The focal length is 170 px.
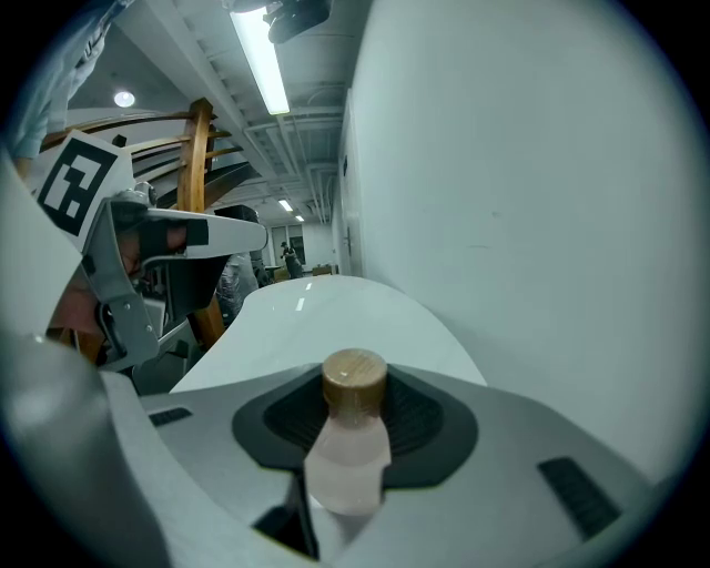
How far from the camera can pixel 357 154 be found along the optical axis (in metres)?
0.896

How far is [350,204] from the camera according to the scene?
1403 mm

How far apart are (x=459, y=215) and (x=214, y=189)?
1.800m

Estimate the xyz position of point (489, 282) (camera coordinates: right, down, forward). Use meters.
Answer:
(0.210, -0.001, 0.223)

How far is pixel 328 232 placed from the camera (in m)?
3.535

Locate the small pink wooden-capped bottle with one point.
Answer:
[350,443]

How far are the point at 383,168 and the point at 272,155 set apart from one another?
2.343 meters

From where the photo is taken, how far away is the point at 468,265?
0.869 ft

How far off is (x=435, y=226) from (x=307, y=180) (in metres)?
2.829

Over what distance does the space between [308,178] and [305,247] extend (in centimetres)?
152.4

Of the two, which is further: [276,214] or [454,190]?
[276,214]

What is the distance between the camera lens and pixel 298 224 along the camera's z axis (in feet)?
11.305

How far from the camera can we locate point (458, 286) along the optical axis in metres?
0.299

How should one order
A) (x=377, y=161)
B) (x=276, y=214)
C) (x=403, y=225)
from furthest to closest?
(x=276, y=214)
(x=377, y=161)
(x=403, y=225)

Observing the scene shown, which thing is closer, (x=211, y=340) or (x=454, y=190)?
(x=454, y=190)

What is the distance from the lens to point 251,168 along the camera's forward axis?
70.37 inches

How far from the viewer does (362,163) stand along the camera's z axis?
2.750 feet

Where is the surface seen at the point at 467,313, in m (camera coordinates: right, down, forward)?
(0.209, 0.058, 0.279)
